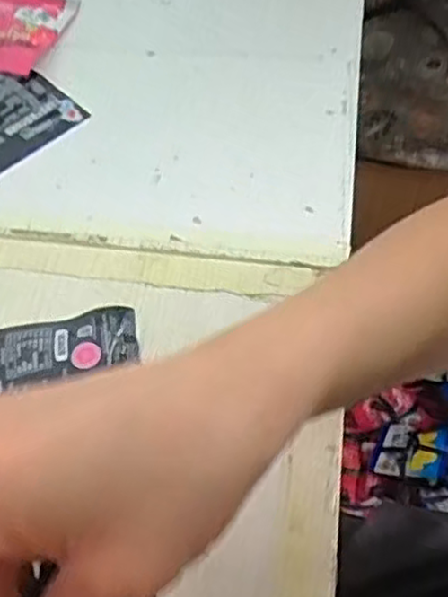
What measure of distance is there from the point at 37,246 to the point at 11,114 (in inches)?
4.85

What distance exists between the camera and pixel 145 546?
0.591 ft

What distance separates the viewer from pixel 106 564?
180 millimetres

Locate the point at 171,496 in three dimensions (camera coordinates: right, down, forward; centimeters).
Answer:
(-1.4, 5.1, 18.1)

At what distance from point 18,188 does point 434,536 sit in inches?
14.52

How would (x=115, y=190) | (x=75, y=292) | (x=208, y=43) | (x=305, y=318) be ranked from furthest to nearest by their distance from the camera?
(x=208, y=43), (x=115, y=190), (x=75, y=292), (x=305, y=318)

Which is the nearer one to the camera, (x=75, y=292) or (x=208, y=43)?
(x=75, y=292)

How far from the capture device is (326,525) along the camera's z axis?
0.334 metres

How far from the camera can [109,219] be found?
1.438 ft

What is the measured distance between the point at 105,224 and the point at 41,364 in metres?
0.105

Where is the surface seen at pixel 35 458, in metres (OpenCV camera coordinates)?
(-0.047, 0.040, 0.173)

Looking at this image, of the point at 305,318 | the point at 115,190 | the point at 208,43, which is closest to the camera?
the point at 305,318

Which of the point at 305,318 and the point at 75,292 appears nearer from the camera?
the point at 305,318

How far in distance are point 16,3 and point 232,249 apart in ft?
0.994

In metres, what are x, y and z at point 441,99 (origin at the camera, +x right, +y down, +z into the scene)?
(0.233, -0.215, 0.791)

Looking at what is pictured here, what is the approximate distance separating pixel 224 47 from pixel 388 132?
13.58 inches

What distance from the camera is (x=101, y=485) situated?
0.175 metres

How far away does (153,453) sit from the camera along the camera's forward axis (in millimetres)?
181

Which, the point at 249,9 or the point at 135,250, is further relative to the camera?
the point at 249,9

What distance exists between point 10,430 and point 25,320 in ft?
0.759

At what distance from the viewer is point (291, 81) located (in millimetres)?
515

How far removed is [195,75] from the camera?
531 millimetres

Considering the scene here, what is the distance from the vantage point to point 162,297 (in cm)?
40.7
